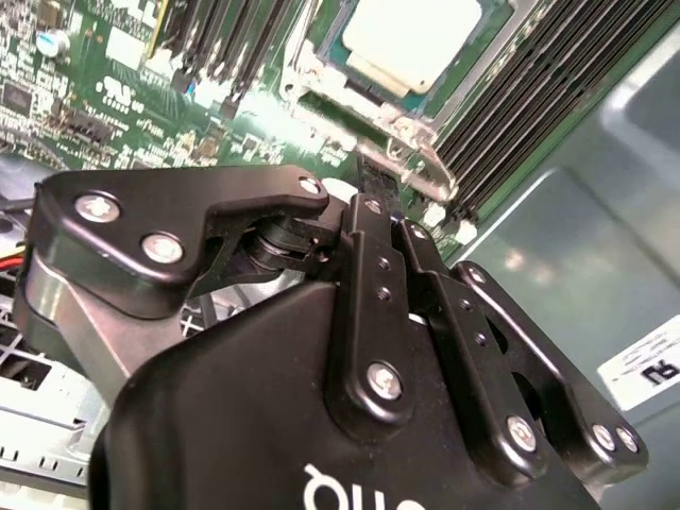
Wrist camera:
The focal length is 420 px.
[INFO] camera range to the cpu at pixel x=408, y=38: 165 millimetres
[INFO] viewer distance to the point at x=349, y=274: 92 millimetres
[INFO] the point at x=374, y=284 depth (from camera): 91 millimetres
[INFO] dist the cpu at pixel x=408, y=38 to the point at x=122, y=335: 151 millimetres
